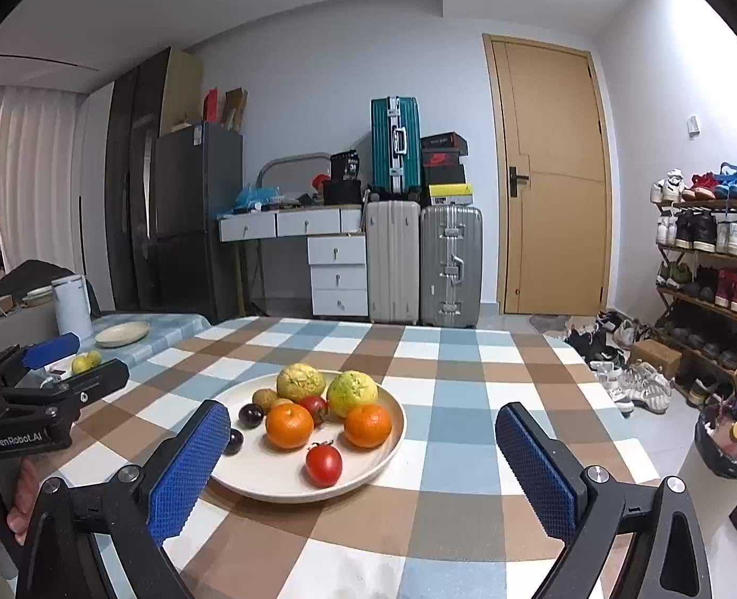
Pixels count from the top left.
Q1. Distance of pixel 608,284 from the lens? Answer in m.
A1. 2.51 m

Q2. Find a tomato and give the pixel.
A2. 323,463

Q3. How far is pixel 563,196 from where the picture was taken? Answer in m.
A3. 2.42 m

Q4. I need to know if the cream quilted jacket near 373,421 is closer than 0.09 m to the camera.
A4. I can't answer that: there isn't a cream quilted jacket in the photo.

